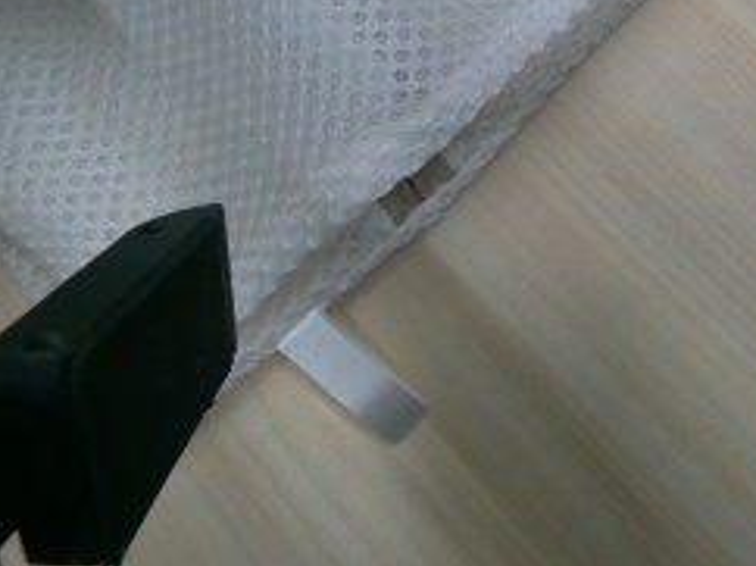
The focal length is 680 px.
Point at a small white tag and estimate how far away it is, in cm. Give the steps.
Position in the image: (345, 370)
Edge pixels: (297, 326), (410, 428)
Size in the image = √((410 − 297)² + (428 − 326)²) = 152 px
Physical size ≈ 3.1 cm
Depth = focal length × physical size / size in the image = 680 × 3.1 / 152 = 13.9 cm
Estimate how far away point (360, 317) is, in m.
0.14
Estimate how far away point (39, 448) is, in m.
0.06
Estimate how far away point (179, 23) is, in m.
0.15
